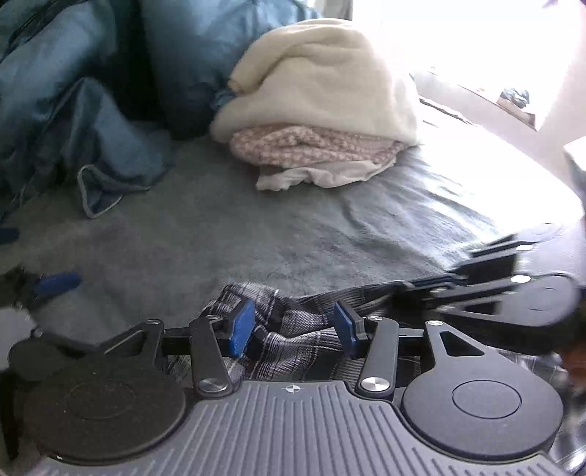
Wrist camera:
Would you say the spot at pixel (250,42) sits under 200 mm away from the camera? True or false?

false

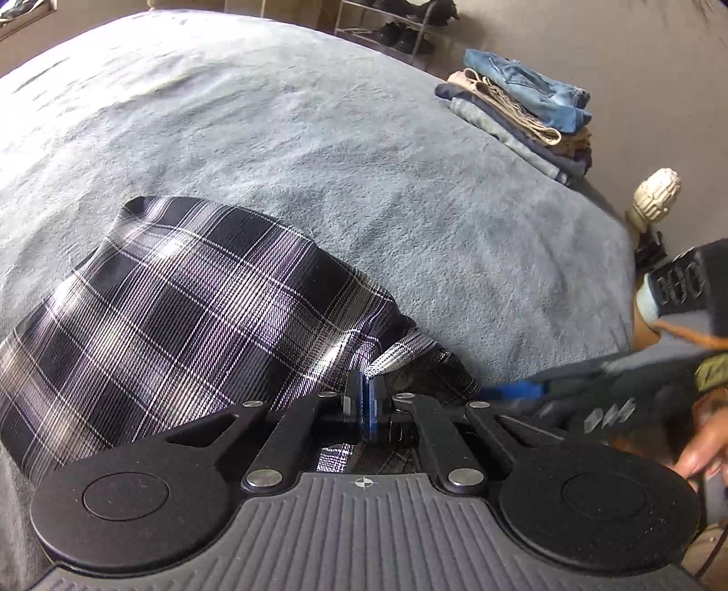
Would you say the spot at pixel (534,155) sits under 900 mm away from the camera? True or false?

true

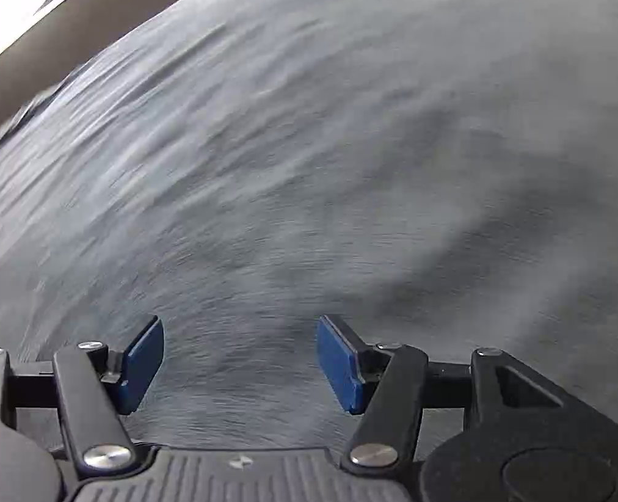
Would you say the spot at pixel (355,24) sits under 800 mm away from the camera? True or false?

true

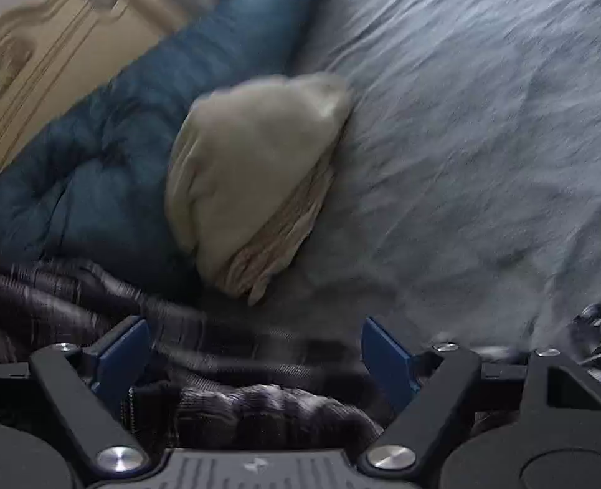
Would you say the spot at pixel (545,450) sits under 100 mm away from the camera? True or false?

true

